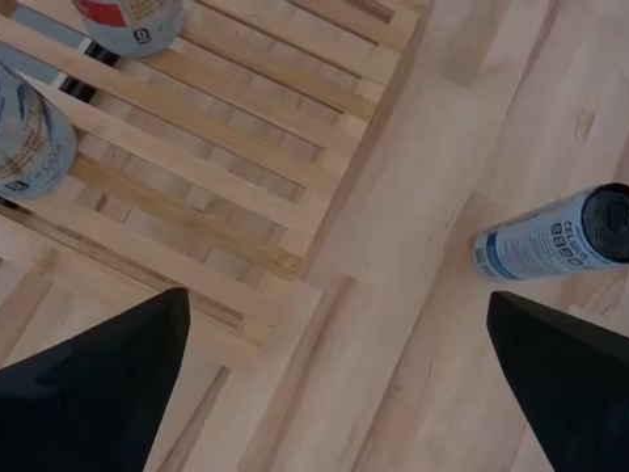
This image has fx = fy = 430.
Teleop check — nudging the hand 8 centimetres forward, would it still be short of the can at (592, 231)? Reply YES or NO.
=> YES.
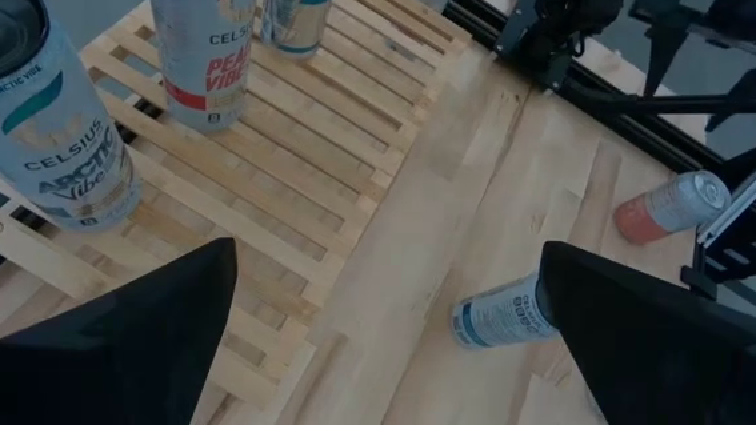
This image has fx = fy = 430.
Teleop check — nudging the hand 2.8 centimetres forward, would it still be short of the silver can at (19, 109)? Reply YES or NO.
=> YES.
